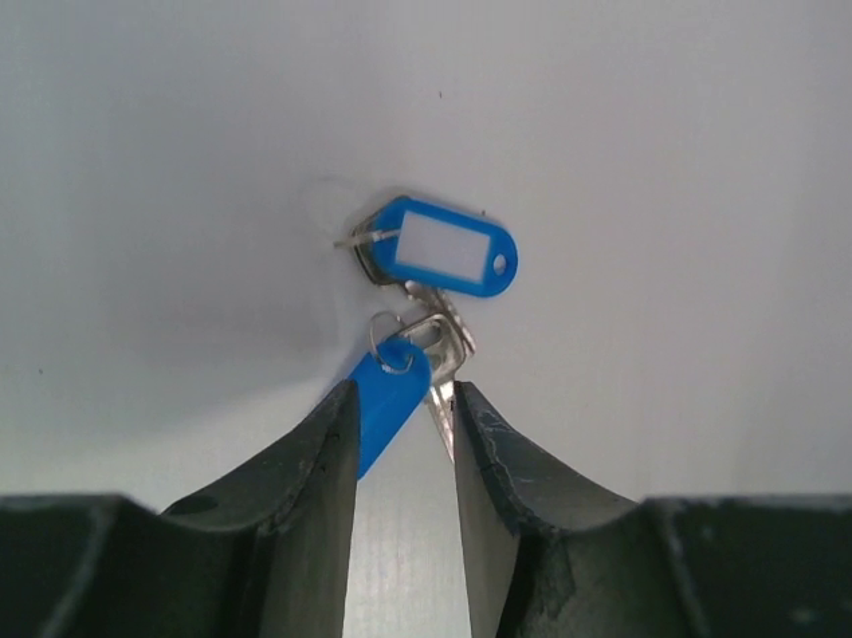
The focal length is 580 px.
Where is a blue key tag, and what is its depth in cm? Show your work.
Pixel: (444, 248)
Opposite edges: (433, 285), (452, 211)
Size in pixels = √((452 − 433)² + (285 − 211)²) = 76 px
Actual size ≈ 2.2 cm
Distance from the camera = focal length × actual size / size in pixels = 580 × 2.2 / 76 = 16.8 cm
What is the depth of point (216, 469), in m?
0.152
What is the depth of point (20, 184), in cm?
12.5
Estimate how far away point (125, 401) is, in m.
0.140
